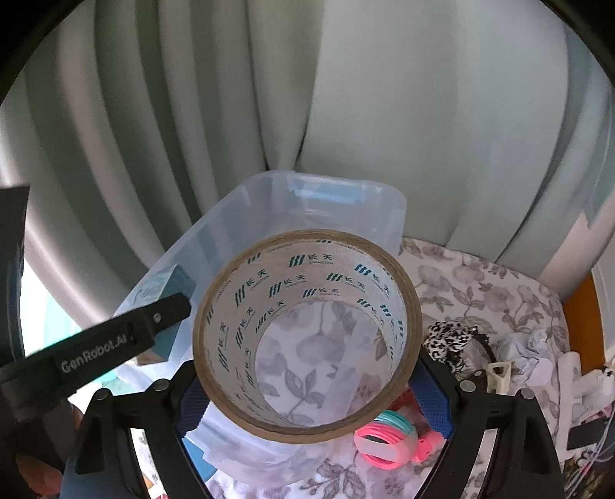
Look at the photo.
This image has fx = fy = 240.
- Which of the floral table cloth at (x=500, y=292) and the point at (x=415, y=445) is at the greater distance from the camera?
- The floral table cloth at (x=500, y=292) is the farther one.
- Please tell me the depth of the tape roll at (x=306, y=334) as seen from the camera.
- The camera is 31.3 cm from the tape roll at (x=306, y=334).
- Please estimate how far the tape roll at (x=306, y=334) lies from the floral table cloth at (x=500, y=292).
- About 34.1 cm, straight-line.
